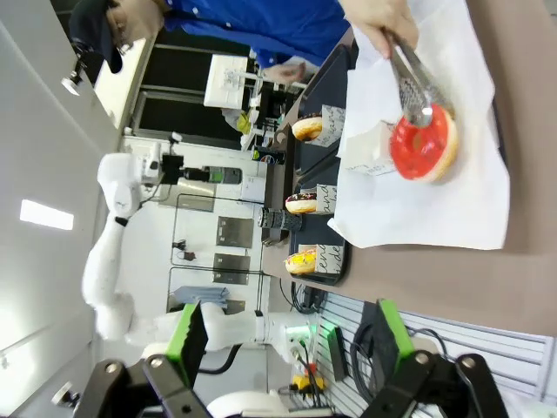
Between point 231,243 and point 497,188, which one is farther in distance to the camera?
point 231,243

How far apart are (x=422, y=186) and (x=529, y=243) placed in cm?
15.8

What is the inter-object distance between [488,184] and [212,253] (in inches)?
106.04

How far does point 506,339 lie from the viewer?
0.313 meters

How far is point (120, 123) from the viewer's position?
8.397 feet

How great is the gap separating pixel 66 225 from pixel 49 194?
1.103 ft

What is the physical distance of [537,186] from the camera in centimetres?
20.8

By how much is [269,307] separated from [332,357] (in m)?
2.140

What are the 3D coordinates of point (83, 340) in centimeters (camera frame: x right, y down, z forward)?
(-167.8, 106.5, 230.5)

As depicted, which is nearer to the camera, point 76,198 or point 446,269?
point 446,269

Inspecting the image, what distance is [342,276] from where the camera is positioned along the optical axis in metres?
0.557

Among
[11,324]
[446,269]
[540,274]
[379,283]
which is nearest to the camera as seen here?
[540,274]

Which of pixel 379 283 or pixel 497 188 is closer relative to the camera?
pixel 497 188

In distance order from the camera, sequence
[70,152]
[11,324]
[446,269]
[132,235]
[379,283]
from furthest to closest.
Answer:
1. [132,235]
2. [70,152]
3. [11,324]
4. [379,283]
5. [446,269]

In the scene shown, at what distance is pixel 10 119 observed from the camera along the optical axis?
4.337 feet

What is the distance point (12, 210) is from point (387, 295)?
2038 millimetres

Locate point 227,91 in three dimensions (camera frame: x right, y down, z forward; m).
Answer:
(-0.302, -0.830, 1.953)

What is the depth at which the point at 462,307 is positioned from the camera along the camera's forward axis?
29.1cm

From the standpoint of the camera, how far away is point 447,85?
302 millimetres

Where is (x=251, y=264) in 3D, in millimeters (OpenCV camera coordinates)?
(-198, 411, 2851)

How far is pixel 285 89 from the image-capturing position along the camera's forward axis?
208.2 centimetres

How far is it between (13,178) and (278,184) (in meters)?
1.662

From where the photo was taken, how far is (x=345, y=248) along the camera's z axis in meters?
0.549
